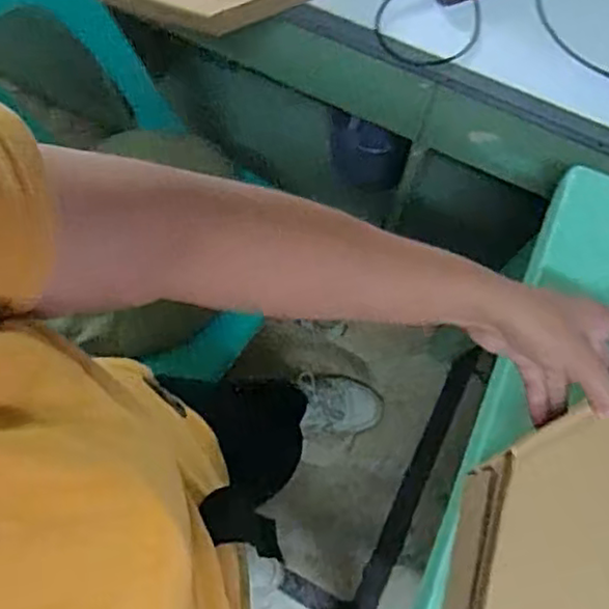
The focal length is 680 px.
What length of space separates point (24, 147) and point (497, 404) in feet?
1.657

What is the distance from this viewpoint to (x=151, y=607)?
0.260 metres

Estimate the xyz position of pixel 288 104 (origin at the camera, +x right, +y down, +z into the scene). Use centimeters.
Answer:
(-2.6, -33.5, 109.6)

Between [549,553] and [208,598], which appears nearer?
[208,598]

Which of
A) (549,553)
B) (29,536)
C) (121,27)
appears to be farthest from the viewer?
(121,27)

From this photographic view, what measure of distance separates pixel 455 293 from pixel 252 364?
0.697 metres

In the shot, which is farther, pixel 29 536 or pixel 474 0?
pixel 474 0

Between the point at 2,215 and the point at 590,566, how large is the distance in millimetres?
702

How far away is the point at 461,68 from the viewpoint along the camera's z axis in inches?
27.05

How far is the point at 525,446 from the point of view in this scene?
475 mm

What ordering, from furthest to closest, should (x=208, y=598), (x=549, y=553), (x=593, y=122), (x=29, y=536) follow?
(x=549, y=553)
(x=593, y=122)
(x=208, y=598)
(x=29, y=536)

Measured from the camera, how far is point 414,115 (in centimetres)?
82.4

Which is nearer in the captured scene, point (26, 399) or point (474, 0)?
point (26, 399)

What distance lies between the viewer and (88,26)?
86.2cm

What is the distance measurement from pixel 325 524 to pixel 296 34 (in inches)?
34.81

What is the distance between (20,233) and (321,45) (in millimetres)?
593

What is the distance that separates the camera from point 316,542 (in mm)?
1287

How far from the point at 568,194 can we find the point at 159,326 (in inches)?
20.34

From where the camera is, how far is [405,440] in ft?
4.350

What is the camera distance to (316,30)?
0.730 metres

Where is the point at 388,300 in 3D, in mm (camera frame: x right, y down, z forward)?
(51, -5, 426)

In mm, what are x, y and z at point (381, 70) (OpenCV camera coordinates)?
(88, -272, 756)

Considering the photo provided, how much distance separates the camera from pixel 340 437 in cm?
132.5
